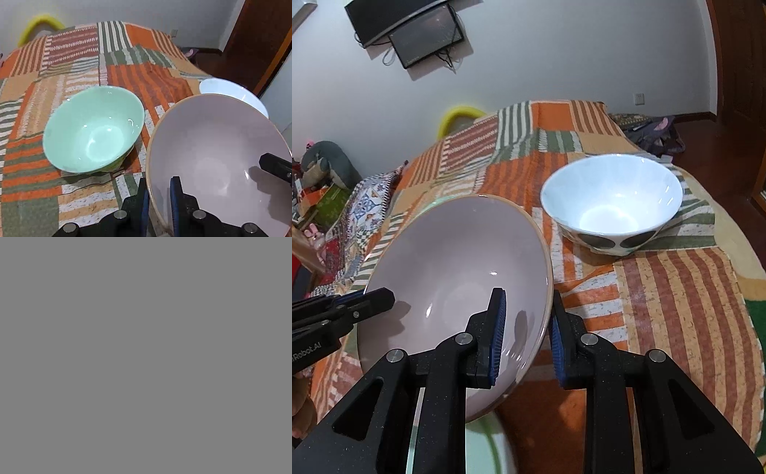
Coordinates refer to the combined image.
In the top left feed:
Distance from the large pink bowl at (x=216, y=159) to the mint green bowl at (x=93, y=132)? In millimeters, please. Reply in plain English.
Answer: 184mm or so.
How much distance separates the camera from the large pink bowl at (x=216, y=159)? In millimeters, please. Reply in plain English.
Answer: 170mm, roughly.
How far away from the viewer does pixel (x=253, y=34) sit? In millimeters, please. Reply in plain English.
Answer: Depth: 1519mm.
